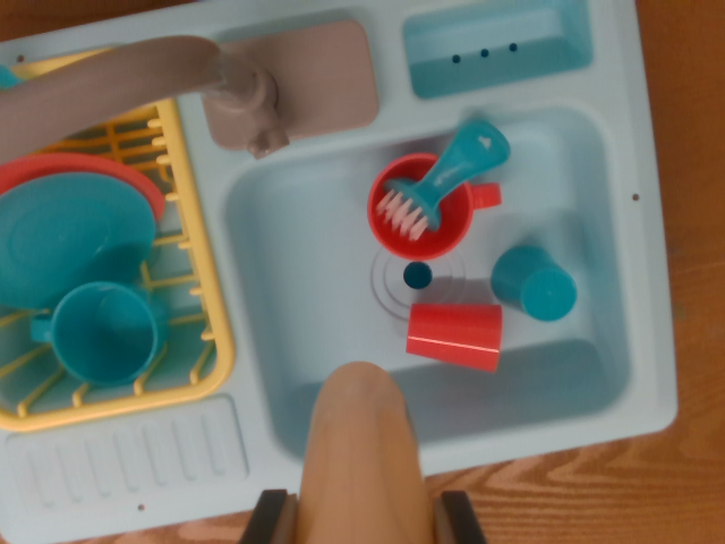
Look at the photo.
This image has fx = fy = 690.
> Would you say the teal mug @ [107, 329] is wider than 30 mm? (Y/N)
Y
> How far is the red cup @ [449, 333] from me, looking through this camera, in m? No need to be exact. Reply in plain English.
From where the picture was taken, the red cup @ [449, 333] is about 0.40 m away.
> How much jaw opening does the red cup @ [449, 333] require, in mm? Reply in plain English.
The real width of the red cup @ [449, 333] is roughly 34 mm.
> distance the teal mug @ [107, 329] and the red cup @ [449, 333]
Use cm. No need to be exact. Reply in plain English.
A straight line from the teal mug @ [107, 329] to the red cup @ [449, 333] would be 21 cm long.
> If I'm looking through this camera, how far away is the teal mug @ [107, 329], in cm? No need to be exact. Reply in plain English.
The teal mug @ [107, 329] lies at roughly 42 cm from the camera.
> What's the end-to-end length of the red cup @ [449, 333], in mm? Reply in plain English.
At full length, the red cup @ [449, 333] measures close to 54 mm.
